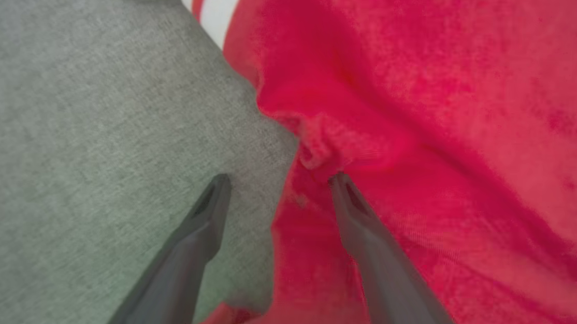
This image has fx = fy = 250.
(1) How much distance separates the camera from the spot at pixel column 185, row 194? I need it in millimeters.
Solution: 97 mm
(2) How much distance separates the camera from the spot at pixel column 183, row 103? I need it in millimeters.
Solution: 97 mm
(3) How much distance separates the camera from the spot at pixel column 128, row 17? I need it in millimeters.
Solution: 95 mm
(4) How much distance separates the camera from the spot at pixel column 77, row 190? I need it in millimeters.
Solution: 90 mm
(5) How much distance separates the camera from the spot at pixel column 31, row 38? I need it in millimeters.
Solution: 89 mm
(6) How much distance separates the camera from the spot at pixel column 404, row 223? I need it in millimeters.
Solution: 102 mm
